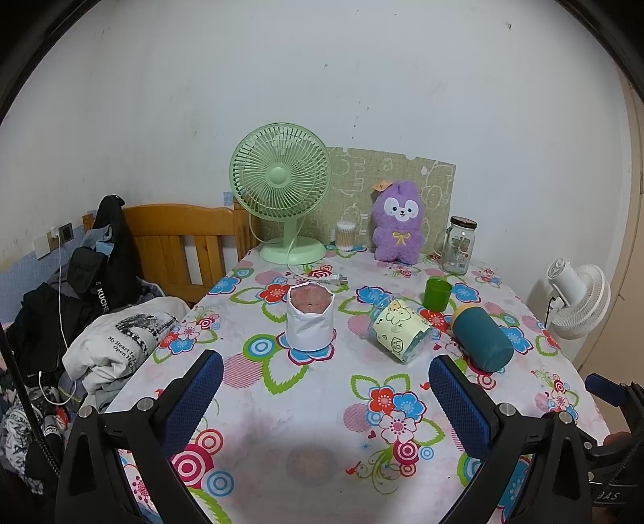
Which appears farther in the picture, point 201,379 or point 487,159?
point 487,159

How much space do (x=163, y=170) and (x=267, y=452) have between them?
35.08 inches

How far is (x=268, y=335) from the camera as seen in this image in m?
0.357

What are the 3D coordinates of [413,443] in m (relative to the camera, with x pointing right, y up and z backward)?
(0.091, -0.167, -0.203)

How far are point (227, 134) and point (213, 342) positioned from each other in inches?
24.24

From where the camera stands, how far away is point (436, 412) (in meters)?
0.235

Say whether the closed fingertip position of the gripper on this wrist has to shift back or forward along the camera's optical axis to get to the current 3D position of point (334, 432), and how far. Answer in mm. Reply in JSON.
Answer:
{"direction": "forward", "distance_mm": 90}

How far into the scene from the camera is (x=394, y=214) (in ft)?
1.943

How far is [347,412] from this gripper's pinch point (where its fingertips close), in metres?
0.158

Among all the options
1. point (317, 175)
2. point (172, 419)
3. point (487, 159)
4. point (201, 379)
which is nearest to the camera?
point (172, 419)

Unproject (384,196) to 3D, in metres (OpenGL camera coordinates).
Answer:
(0.156, 0.223, -0.608)

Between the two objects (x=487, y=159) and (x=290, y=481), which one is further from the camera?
(x=487, y=159)

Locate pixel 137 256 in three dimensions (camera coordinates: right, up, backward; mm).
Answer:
(-752, 101, -788)

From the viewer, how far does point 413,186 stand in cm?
61.1

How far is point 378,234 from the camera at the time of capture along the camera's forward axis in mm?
619

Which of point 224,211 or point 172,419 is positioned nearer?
point 172,419

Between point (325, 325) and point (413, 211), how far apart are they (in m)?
0.429

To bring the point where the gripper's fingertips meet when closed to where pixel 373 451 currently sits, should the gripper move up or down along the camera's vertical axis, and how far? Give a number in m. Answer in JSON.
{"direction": "down", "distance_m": 0.132}

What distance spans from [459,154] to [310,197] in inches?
18.20

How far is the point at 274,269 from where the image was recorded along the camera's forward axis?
1.837 feet

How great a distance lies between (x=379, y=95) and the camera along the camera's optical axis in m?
0.527

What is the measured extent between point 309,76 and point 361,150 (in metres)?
0.273

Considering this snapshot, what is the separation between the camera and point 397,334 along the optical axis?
11.61 inches

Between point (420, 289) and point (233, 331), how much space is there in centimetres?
37.7

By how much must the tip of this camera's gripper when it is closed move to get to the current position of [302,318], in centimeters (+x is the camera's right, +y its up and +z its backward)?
(-2.6, -1.1, -17.1)

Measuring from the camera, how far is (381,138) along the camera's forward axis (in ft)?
1.916

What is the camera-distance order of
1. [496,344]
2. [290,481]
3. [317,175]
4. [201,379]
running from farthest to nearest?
[317,175] → [496,344] → [290,481] → [201,379]
